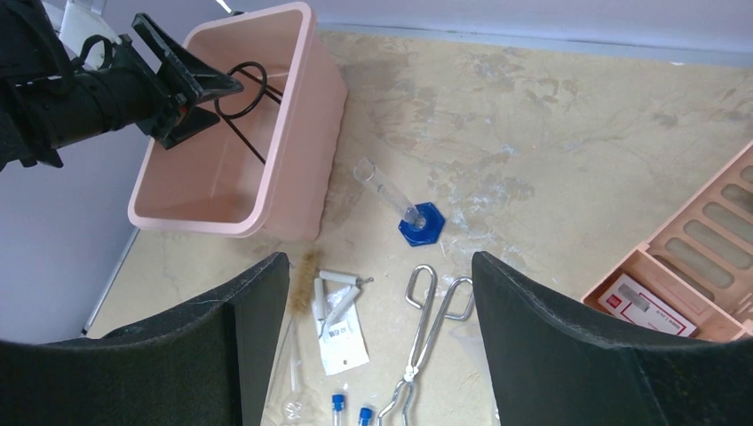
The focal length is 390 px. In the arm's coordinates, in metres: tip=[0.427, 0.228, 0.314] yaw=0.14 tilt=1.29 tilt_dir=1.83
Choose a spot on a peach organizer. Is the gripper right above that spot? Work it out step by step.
Peach organizer: pixel (691, 264)
Spot straight below the gripper: (491, 327)
Offset right in the picture ≈ 0.187 m
Offset up in the picture ≈ 0.049 m
Picture right, in the arm's axes = (cos(yaw), sin(yaw)) = (cos(0.14), sin(0.14)) = (0.990, 0.140)
Picture up, in the arm's axes = (-sin(yaw), cos(yaw)) = (-0.140, 0.990)
Move = offset right × picture right + offset up × picture up = 0.187 × (0.990, 0.140) + 0.049 × (-0.140, 0.990) = (0.178, 0.075) m
New position = tip + move = (0.427, 0.228) + (0.178, 0.075) = (0.605, 0.303) m
Distance to move = √(0.178² + 0.075²) = 0.193 m
Lined up (within 0.02 m)? 0.193 ≥ 0.02, so no
